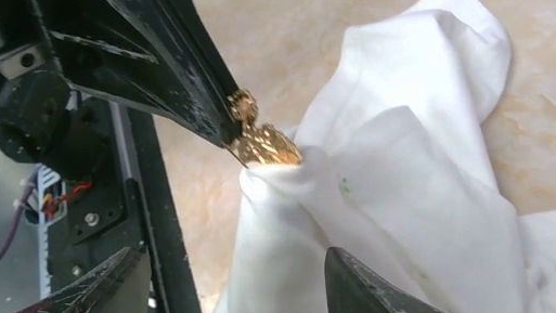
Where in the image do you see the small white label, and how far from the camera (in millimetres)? I don't see a small white label.
Depth of the gold brooch from the viewer, in millimetres? Approximately 148 mm
